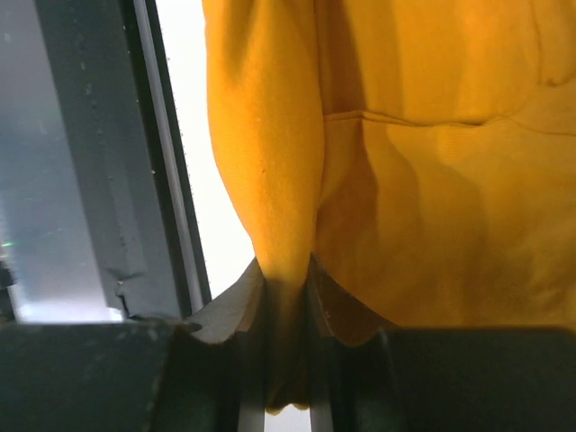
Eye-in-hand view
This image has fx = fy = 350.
The orange cloth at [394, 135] sits 0.07 m from the gripper's fingertips.
